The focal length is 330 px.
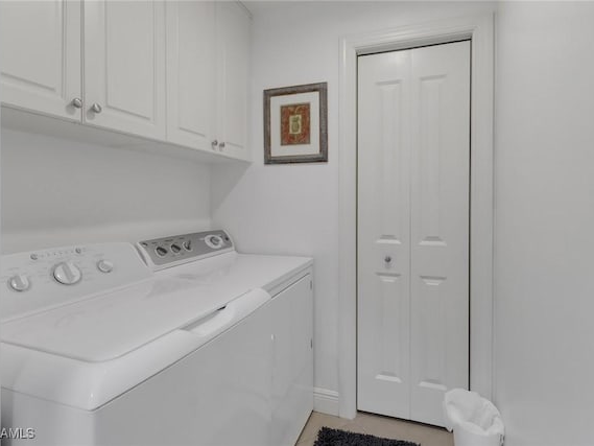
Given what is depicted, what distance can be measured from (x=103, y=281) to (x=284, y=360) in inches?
32.6

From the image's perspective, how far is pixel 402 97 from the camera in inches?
75.7

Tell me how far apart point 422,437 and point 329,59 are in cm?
221

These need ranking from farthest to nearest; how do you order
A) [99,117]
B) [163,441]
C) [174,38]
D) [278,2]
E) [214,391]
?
1. [278,2]
2. [174,38]
3. [99,117]
4. [214,391]
5. [163,441]

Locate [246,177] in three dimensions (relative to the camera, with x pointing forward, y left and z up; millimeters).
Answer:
(2181, 328, 301)

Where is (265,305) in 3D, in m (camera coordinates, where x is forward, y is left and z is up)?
(1.25, 0.12, -0.31)

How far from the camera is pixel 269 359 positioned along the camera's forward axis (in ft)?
4.31

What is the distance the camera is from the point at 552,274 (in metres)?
0.86

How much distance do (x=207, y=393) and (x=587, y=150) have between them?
40.1 inches

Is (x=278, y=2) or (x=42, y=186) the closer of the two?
(x=42, y=186)

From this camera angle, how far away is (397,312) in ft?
6.45

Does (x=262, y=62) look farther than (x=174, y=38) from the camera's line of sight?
Yes

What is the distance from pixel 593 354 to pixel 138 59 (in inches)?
61.9

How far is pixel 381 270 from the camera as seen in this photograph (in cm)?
199

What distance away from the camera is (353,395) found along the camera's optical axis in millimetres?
2003

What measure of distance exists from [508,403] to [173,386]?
1.44 meters

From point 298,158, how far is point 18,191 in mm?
1361

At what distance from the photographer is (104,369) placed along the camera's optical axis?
0.62 m

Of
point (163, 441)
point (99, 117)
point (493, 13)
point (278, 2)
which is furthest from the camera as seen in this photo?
point (278, 2)

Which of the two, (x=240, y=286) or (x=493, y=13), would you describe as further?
(x=493, y=13)

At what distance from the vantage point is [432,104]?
1873mm

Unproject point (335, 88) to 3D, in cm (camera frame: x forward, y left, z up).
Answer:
(198, -23, 80)

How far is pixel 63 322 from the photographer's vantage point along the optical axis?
2.77 ft
